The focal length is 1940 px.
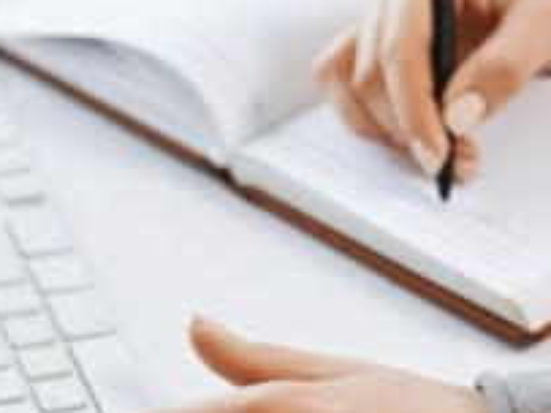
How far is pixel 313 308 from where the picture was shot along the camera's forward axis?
0.84 m

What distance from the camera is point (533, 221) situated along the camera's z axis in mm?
839

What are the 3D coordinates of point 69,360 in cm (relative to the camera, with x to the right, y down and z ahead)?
(-8, 6, 80)

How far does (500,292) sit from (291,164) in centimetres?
14

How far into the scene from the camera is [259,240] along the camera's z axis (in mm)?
888

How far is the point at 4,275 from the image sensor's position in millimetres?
848

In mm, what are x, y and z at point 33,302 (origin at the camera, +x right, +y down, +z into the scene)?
(-103, 41, 829)

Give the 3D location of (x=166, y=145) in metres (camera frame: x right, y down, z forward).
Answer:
(-0.05, -0.03, 0.95)

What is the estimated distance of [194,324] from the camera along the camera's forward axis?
2.47 ft

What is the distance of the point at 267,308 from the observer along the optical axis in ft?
2.77

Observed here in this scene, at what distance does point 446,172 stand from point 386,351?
3.8 inches

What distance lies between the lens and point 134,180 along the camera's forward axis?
36.8 inches

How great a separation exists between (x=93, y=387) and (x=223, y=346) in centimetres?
6

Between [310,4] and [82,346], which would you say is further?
[310,4]

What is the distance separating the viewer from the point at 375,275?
858mm

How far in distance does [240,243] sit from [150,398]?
0.13 metres

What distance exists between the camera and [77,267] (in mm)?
851

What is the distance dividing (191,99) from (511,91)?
153 millimetres

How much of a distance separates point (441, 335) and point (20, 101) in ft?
0.95
